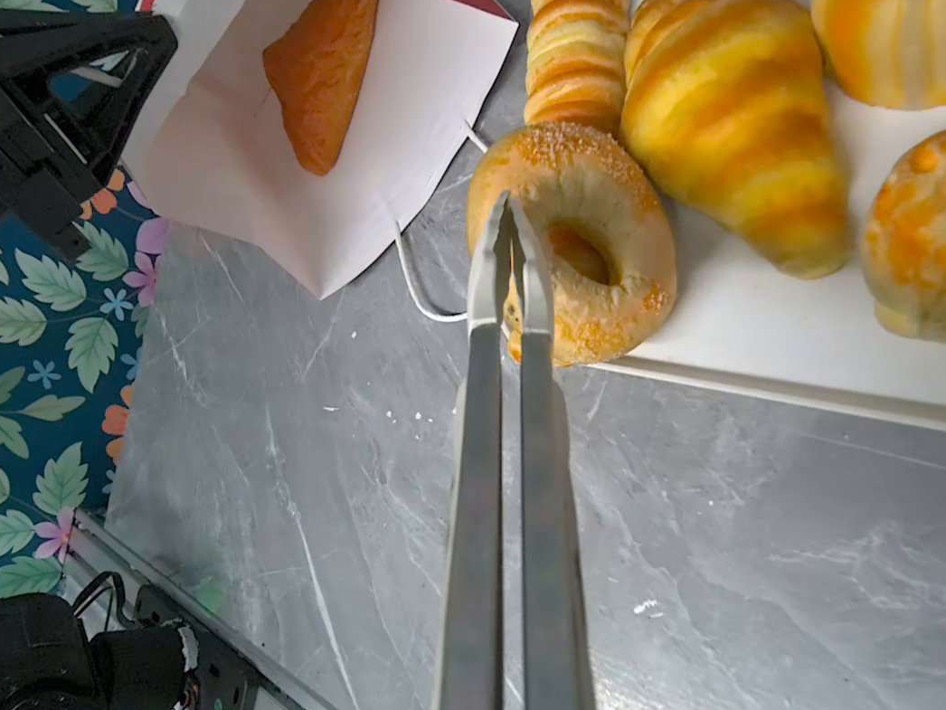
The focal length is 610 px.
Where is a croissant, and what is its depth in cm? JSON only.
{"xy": [737, 121], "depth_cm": 22.6}
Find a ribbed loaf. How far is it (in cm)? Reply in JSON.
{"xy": [576, 27], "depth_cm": 29.2}
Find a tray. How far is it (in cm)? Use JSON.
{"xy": [915, 402], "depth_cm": 21.6}
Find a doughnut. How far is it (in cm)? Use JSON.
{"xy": [623, 213], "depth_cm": 24.5}
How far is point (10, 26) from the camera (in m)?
0.249
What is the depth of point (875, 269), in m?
0.194
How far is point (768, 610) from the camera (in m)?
0.238
